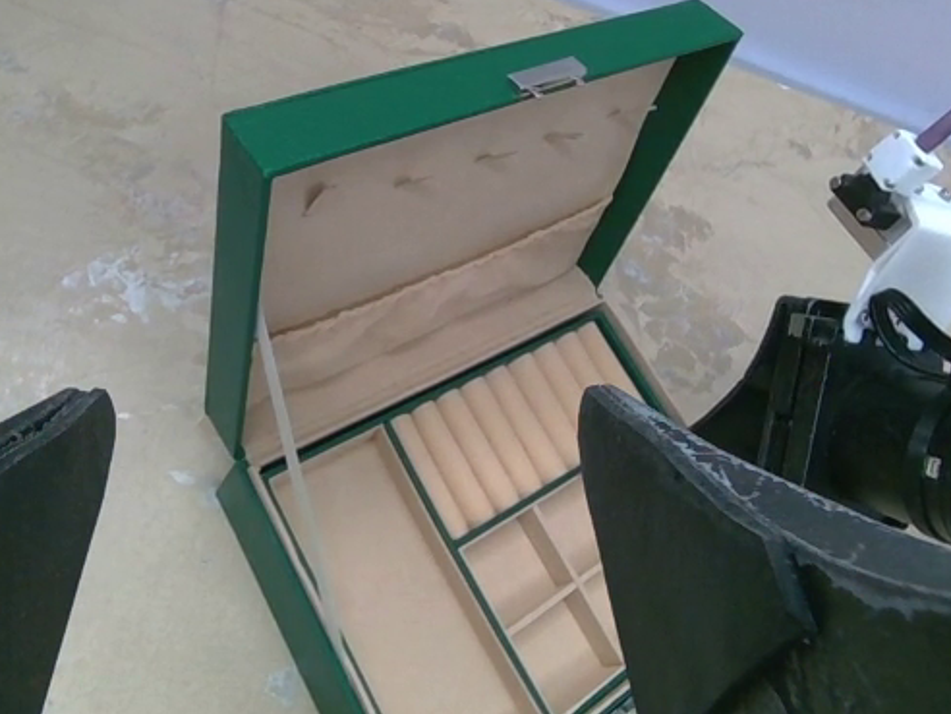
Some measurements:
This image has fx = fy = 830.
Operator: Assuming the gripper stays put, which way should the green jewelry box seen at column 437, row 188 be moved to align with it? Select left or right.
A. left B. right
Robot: A. left
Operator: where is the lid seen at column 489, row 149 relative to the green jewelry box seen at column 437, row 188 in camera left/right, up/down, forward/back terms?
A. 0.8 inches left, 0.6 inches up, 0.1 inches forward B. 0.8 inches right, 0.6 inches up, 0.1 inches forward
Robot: B. 0.8 inches right, 0.6 inches up, 0.1 inches forward
